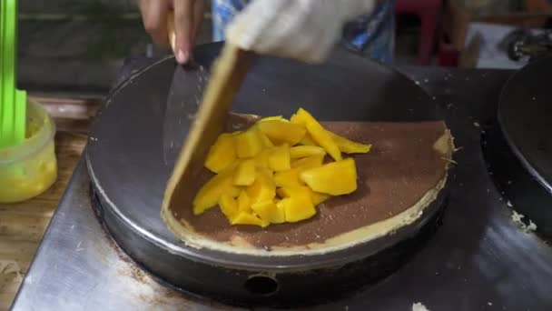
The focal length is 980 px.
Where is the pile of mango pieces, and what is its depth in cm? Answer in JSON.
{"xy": [277, 170], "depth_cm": 106.4}
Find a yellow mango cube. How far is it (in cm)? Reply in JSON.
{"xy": [332, 177], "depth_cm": 104.7}
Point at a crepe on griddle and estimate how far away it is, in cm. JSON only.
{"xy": [336, 218], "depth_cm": 104.7}
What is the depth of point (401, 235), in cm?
103.1
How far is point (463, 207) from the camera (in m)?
1.124
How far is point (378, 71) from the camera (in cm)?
123.6
